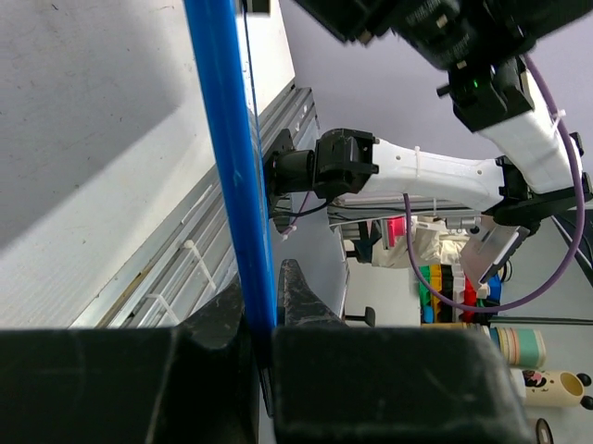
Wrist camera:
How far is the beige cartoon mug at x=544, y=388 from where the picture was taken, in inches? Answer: approx. 82.6 inches
